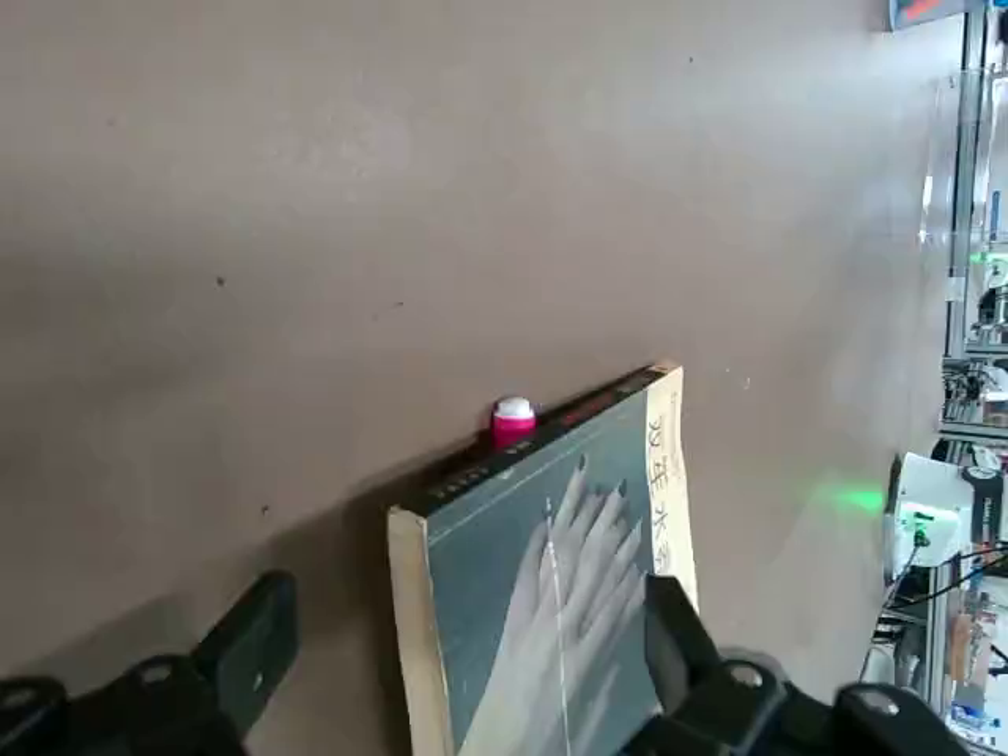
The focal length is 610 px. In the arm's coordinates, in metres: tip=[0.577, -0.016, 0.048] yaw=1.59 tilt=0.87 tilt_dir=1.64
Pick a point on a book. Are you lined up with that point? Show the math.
Book: pixel (523, 558)
Going straight down, the gripper lands at: (439, 572)
Gap right in the picture ≈ 0.043 m
Gap up in the picture ≈ -0.010 m, after correcting for the viewing angle (in raw pixels, the point is above the landing spot)
Picture right, in the arm's axes = (cos(yaw), sin(yaw)) = (cos(1.59), sin(1.59)) = (-0.019, 1.000)
Picture up, in the arm's axes = (-sin(yaw), cos(yaw)) = (-1.000, -0.019)
Move = gap right · picture right + gap up · picture up = 0.043 · (-0.019, 1.000) + (-0.010) · (-1.000, -0.019) = (0.009, 0.043) m
Goal = tip + move = (0.577, -0.016) + (0.009, 0.043) = (0.586, 0.027) m
Length of the move = √(0.009² + 0.043²) = 0.044 m
Lined up (within 0.02 m)? 0.044 ≥ 0.02, so no
